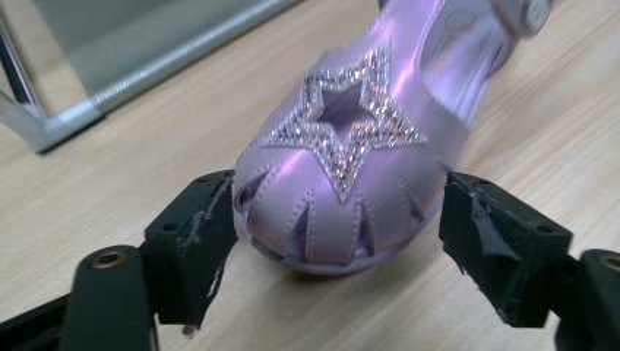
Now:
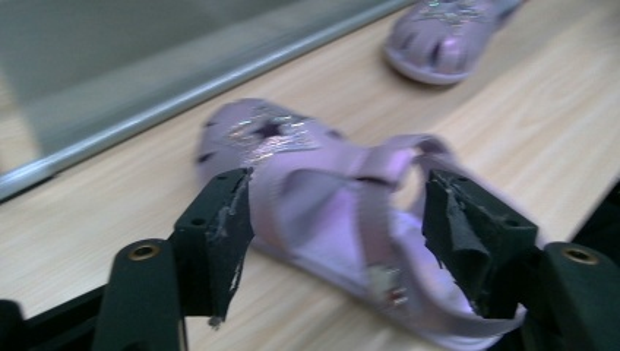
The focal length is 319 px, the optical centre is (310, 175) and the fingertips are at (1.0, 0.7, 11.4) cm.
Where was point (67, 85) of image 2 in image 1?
[111, 30]
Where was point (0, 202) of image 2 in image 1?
[56, 146]
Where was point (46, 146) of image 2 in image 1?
[94, 90]
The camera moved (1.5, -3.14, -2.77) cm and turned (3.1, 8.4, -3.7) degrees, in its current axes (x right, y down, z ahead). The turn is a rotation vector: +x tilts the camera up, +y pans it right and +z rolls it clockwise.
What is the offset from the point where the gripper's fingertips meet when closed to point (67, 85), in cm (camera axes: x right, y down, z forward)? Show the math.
Match in image 1: (111, 30)
Lens distortion: small
With the camera's turn undone = (111, 30) rotated by (-3.1, -8.4, 3.7) degrees = (56, 21)
Disparity in y = 21 - 85 = -64 px
Pixels from centre = 21 - 175 = -154 px
Depth = (focal length * move down - pixels from centre * move ahead) / disparity = (319 * (-3.14) - (-154) * (-2.77)) / (-64) = (-1001.66 - 426.58) / (-64) = -1428.24 / (-64) = 22.3 cm
Right of the camera: about -17.2 cm
Down from the camera: about -6.4 cm
Offset = (right, down, depth) - fingertips = (-17.2, -6.4, 22.3) - (1.0, 0.7, 11.4) = (-18.2, -7.1, 10.9) cm
Would the fingertips close on that exact spot? no
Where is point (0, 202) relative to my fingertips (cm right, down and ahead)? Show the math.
Match in image 1: (56, 146)
Lens distortion: small
With the camera's turn undone = (56, 146) rotated by (-3.1, -8.4, 3.7) degrees = (-27, 140)
Disparity in y = 140 - 202 = -62 px
Pixels from centre = 140 - 175 = -35 px
Depth = (focal length * move down - pixels from centre * move ahead) / disparity = (319 * (-3.14) - (-35) * (-2.77)) / (-62) = (-1001.66 - 96.95) / (-62) = -1098.61 / (-62) = 17.7 cm
Right of the camera: about -17.4 cm
Down from the camera: about 1.5 cm
Offset = (right, down, depth) - fingertips = (-17.4, 1.5, 17.7) - (1.0, 0.7, 11.4) = (-18.4, 0.8, 6.3) cm
Would the fingertips close on that exact spot? no
